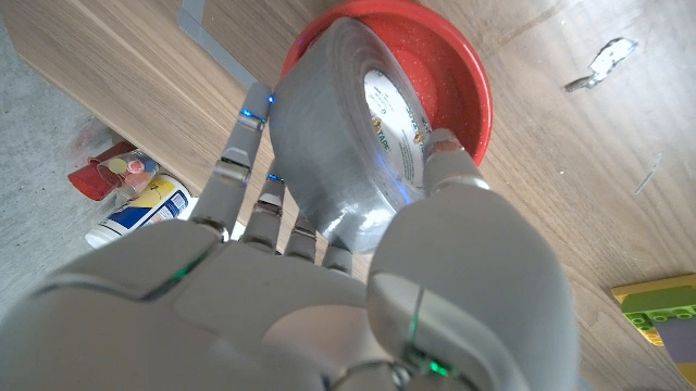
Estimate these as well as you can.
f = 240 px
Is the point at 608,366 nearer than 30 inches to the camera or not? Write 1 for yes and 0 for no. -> 1
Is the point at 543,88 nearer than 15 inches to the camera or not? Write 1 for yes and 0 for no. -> 1
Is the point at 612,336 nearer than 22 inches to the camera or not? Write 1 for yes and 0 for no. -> 1
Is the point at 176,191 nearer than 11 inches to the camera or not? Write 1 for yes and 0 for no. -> 0
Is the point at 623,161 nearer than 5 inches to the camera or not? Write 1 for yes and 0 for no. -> 0
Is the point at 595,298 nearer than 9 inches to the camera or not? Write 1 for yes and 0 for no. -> 0
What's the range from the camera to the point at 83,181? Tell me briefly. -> Close to 21.7 inches.
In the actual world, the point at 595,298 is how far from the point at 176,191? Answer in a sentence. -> The distance is about 33.6 inches.
